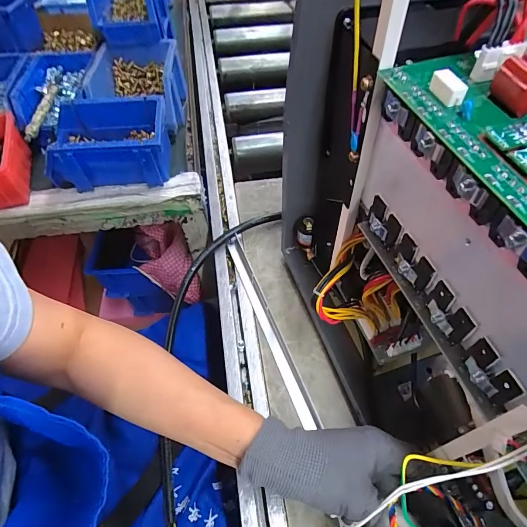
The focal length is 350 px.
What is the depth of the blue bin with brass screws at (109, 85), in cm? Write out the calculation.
Endpoints: (82, 87), (186, 87)
Actual size ≈ 16.6 cm
Size in pixels = 186 - 82 = 104 px
Distance from the camera = focal length * actual size / size in pixels = 350 * 16.6 / 104 = 55.9 cm
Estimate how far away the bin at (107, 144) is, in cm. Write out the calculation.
Endpoints: (45, 150), (171, 150)
Actual size ≈ 17.7 cm
Size in pixels = 171 - 45 = 126 px
Distance from the camera = focal length * actual size / size in pixels = 350 * 17.7 / 126 = 49.2 cm
